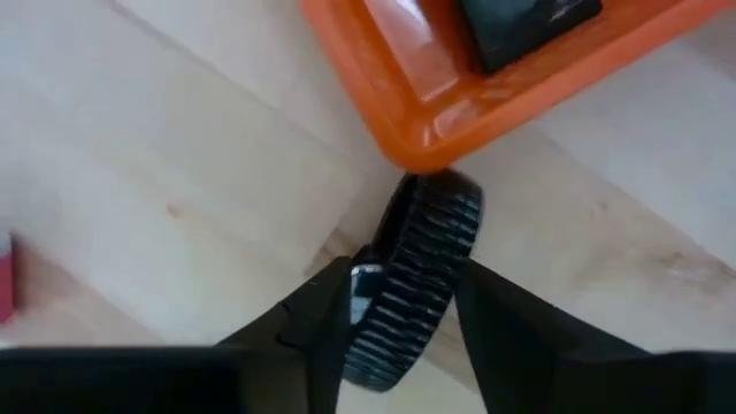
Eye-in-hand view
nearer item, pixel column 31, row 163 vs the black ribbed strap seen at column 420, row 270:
the black ribbed strap seen at column 420, row 270
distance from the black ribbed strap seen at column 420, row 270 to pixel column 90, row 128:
12.7 centimetres
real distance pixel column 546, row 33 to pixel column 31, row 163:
17.7 centimetres
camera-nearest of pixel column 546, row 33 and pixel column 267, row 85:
pixel column 546, row 33
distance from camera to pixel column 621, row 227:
12.2 centimetres
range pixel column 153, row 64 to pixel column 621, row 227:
16.6 centimetres
